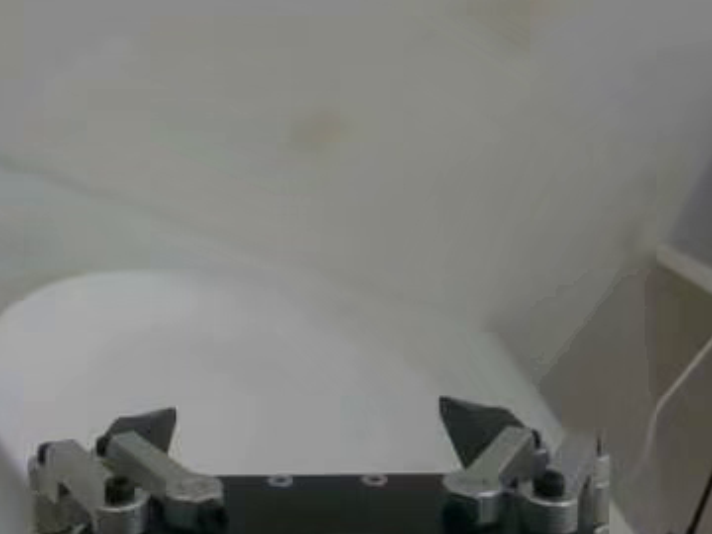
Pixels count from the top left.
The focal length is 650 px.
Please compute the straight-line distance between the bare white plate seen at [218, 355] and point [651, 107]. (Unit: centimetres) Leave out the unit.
55.5
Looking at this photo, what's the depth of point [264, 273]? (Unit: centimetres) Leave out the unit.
66.6
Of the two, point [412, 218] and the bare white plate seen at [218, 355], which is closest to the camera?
bare white plate seen at [218, 355]
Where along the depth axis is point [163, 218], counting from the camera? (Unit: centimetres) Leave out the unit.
70.3
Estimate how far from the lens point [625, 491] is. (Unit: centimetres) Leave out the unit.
86.9
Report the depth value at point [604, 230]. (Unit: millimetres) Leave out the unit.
774
